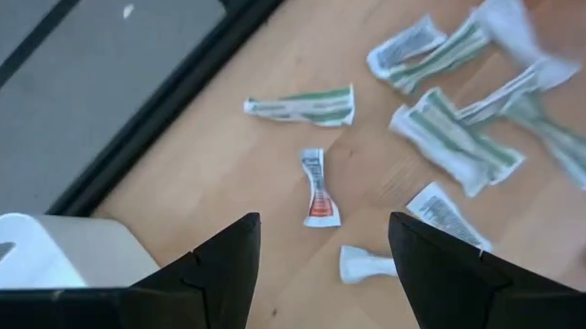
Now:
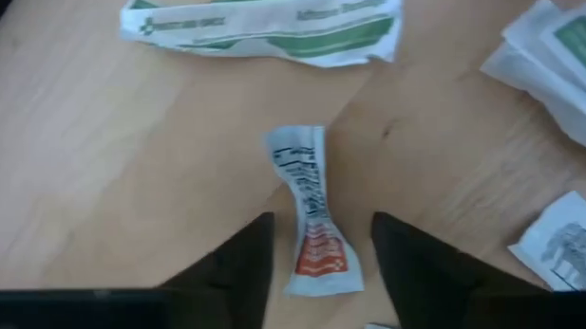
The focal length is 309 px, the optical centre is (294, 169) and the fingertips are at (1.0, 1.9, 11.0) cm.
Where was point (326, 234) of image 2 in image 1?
[323, 197]
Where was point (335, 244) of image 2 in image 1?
[328, 202]
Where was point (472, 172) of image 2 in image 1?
[389, 172]
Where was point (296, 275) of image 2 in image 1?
[309, 216]
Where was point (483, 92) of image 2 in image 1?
[391, 138]
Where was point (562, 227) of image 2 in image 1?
[430, 198]
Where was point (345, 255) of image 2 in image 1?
[332, 208]
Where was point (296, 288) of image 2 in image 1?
[309, 222]
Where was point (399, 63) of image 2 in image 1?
[354, 125]
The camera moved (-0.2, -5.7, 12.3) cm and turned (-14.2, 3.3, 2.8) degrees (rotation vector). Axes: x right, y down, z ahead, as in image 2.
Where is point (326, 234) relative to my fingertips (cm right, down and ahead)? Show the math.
In image 1: (323, 197)
Lens distortion: small
Without the rotation = (323, 197) rotated by (14.2, -3.3, -2.8) degrees = (305, 119)
Parallax in y = 119 - 234 = -115 px
Pixels from centre = 119 - 169 = -50 px
Depth = (focal length * move down - pixels from centre * move ahead) / parallax = (309 * (-5.7) - (-50) * 12.3) / (-115) = (-1761.3 - (-615)) / (-115) = -1146.3 / (-115) = 10.0 cm
Right of the camera = (x - centre x) * depth / focal length = (326 - 294) * 10.0 / 309 = 1.0 cm
Down from the camera = (y - centre y) * depth / focal length = (234 - 169) * 10.0 / 309 = 2.1 cm
From the fingertips = (right, down, depth) - fingertips = (1.0, 2.1, 10.0) - (1.0, 1.9, 11.0) = (0.0, 0.2, -1.0) cm
Between the fingers? yes
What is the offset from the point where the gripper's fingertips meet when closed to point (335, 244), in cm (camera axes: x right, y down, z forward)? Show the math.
In image 1: (328, 202)
Lens distortion: small
Without the rotation = (328, 202) rotated by (14.2, -3.3, -2.8) degrees = (310, 124)
Parallax in y = 124 - 244 = -120 px
Pixels from centre = 124 - 169 = -45 px
Depth = (focal length * move down - pixels from centre * move ahead) / parallax = (309 * (-5.7) - (-45) * 12.3) / (-120) = (-1761.3 - (-553.5)) / (-120) = -1207.8 / (-120) = 10.1 cm
Right of the camera = (x - centre x) * depth / focal length = (335 - 294) * 10.1 / 309 = 1.3 cm
Down from the camera = (y - centre y) * depth / focal length = (244 - 169) * 10.1 / 309 = 2.5 cm
From the fingertips = (right, down, depth) - fingertips = (1.3, 2.5, 10.1) - (1.0, 1.9, 11.0) = (0.3, 0.6, -0.9) cm
Between the fingers? yes
